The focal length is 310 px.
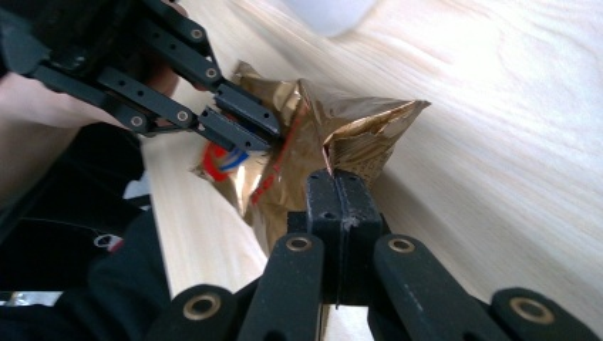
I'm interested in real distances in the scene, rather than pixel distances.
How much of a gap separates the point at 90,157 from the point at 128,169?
158mm

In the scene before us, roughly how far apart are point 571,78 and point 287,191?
0.396 feet

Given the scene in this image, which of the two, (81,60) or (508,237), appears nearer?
(508,237)

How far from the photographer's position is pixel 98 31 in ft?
0.496

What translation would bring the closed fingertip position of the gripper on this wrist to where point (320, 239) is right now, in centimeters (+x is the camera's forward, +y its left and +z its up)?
(-3.5, 0.4, -1.1)

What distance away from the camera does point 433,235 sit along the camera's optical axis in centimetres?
13.1

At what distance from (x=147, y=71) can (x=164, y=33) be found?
3.3 cm

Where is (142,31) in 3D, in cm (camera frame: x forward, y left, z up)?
(16.1, 8.3, 7.3)

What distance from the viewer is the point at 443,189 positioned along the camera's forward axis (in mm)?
135

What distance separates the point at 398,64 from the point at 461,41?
0.032 meters

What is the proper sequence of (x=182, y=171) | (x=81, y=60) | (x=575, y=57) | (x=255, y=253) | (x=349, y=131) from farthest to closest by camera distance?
(x=182, y=171)
(x=255, y=253)
(x=81, y=60)
(x=575, y=57)
(x=349, y=131)

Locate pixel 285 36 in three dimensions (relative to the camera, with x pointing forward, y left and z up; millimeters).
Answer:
(254, 13, 110)

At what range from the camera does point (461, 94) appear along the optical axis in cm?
14.5

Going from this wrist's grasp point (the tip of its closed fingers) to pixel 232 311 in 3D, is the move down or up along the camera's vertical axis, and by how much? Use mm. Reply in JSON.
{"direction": "down", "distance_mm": 18}

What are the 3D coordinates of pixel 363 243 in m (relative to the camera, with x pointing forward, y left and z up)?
(0.077, -0.015, -0.018)

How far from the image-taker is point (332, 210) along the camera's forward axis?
0.081 m

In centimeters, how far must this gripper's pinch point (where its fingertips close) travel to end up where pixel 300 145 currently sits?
3.3

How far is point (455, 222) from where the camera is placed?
0.128m

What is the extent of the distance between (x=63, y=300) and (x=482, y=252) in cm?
42.0

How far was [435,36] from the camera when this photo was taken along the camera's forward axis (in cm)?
16.5

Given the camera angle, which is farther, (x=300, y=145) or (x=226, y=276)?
(x=226, y=276)

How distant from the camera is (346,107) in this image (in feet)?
0.383

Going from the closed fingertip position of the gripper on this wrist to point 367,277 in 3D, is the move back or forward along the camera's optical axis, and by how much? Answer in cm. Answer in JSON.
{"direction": "back", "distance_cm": 3.4}

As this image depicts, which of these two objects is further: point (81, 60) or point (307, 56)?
point (307, 56)

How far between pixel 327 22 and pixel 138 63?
131mm

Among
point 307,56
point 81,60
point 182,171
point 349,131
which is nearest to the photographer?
point 349,131

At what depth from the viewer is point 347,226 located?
0.250 ft
